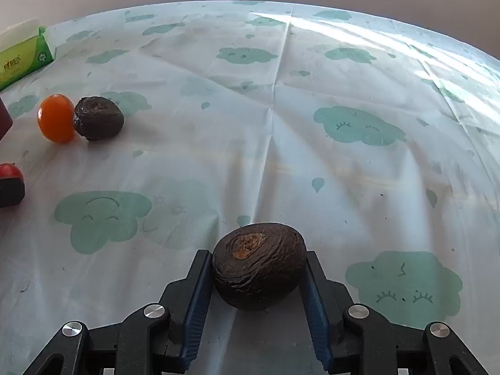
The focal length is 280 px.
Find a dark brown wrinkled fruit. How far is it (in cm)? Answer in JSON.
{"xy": [259, 262], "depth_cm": 10.0}
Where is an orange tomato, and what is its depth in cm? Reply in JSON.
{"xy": [54, 118], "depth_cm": 17.0}
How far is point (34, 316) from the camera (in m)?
0.103
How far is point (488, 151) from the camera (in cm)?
18.3
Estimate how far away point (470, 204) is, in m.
0.148
